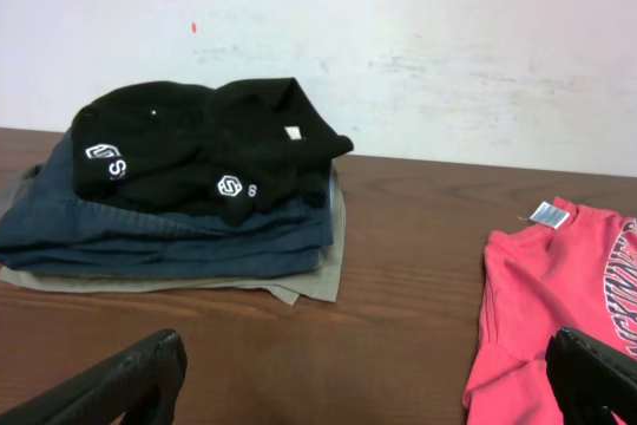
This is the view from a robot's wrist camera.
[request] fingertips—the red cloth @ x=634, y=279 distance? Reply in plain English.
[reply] I estimate 41.2 centimeters.
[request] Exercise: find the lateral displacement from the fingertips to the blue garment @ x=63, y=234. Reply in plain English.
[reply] 22.7 centimeters to the left, more or less.
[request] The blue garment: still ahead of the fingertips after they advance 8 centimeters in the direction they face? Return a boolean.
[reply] True
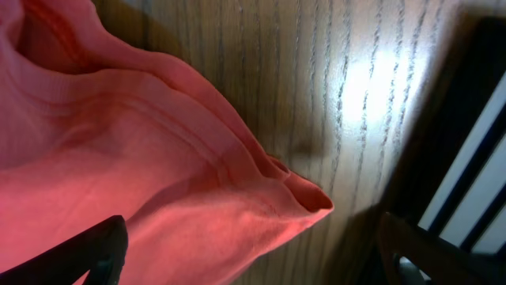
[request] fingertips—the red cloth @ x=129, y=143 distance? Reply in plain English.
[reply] I estimate 6.8 centimeters.
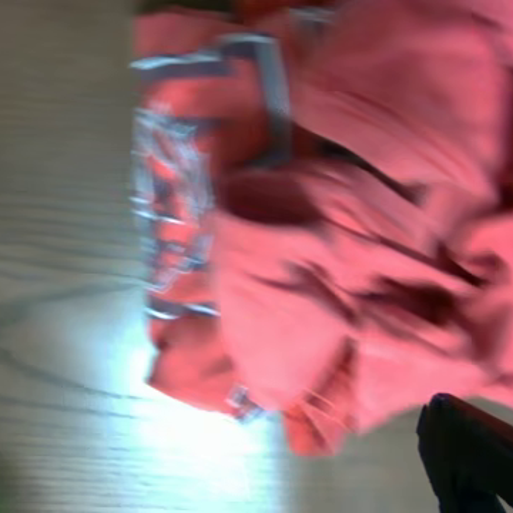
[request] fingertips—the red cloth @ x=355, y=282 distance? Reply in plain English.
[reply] I estimate 11.0 centimeters.
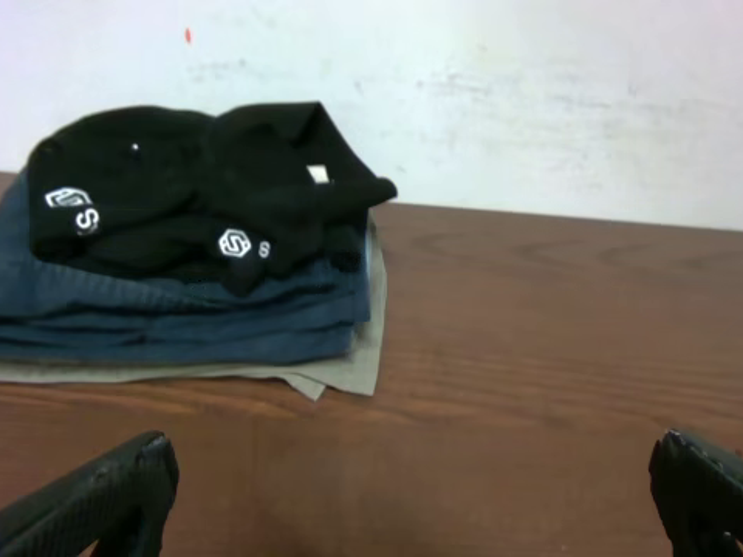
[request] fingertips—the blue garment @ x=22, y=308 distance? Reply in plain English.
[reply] I estimate 29.2 centimeters.
